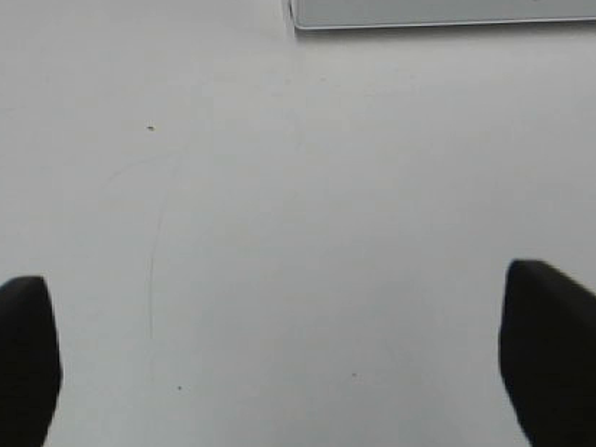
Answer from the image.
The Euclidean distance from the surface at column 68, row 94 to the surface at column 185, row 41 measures 4 in.
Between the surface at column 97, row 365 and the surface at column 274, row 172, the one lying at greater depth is the surface at column 274, row 172.
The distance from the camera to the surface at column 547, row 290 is 4 in.
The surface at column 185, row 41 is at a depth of 21 in.
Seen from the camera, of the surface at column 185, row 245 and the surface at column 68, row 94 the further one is the surface at column 68, row 94.
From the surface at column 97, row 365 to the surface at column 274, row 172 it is 6 in.
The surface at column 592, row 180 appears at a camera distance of 18 in.
